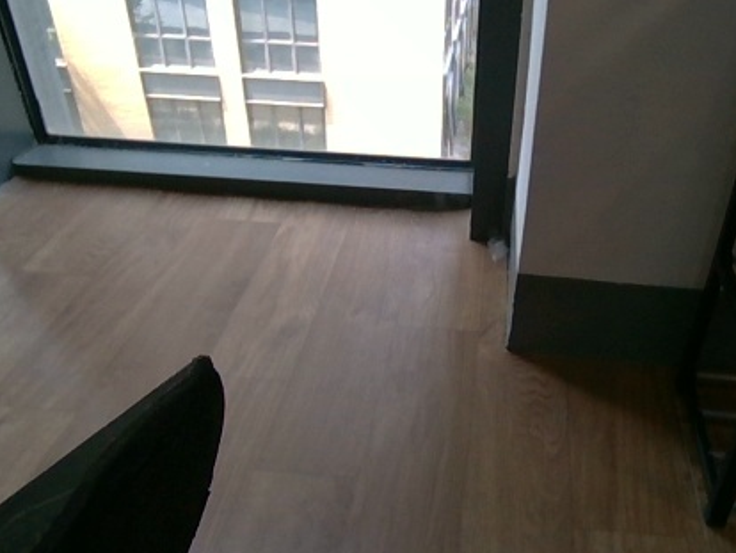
Input: Say the depth of the surface at x=310, y=495.
Output: 68.3 centimetres or so.
Input: quick q: the surface at x=384, y=235 farther from cam than the surface at x=534, y=422?
Output: Yes
Input: Can you tell if the surface at x=31, y=505 is closer to the camera than the surface at x=89, y=205?
Output: Yes
